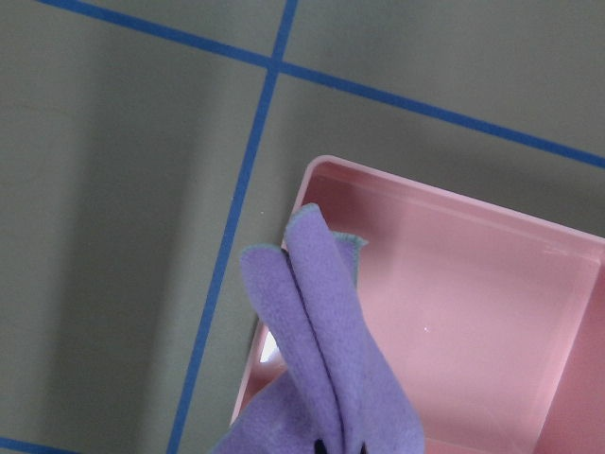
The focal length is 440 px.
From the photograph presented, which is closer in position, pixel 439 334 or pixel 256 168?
pixel 256 168

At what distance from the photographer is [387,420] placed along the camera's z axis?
0.630 ft

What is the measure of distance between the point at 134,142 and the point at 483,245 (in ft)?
1.09

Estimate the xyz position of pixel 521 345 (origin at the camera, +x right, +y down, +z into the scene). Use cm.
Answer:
(21.3, 11.7, 42.7)

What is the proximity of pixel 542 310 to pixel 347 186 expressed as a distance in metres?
0.23

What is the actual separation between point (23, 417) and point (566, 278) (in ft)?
1.74

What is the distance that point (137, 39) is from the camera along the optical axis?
37.4 cm

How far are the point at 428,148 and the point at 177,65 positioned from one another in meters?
0.24

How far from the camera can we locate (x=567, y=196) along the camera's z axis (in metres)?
0.42

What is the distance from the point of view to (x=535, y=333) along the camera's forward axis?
426 mm

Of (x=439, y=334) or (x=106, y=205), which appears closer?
(x=106, y=205)

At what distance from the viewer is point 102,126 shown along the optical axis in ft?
1.25

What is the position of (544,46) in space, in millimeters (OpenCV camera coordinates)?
(220, -164, 399)

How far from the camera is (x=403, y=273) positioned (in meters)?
0.41

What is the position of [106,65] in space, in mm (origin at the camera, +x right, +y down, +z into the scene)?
(-169, -137, 375)

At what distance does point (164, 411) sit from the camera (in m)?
0.41

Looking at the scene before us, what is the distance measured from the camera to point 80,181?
38.4 centimetres

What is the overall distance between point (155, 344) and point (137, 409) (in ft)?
0.21

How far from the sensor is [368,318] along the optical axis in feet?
1.36

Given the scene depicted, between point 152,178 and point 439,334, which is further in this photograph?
point 439,334

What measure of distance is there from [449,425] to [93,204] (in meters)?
0.40
